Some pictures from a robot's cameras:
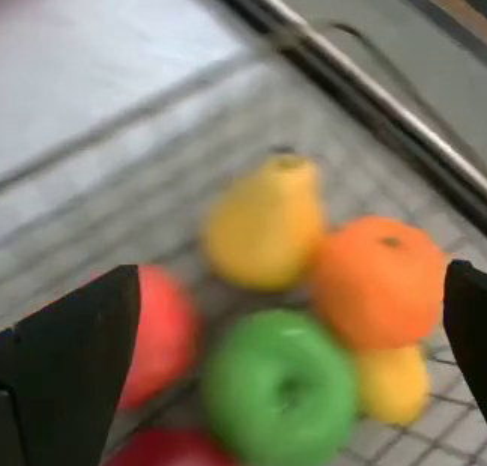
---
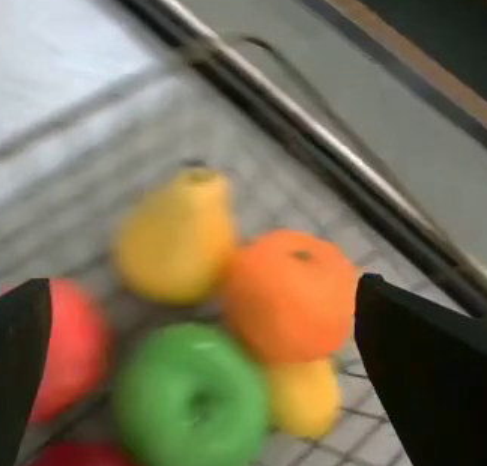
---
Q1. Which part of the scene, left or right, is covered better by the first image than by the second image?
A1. left

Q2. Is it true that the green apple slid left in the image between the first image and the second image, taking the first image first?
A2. yes

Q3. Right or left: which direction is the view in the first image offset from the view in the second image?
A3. left

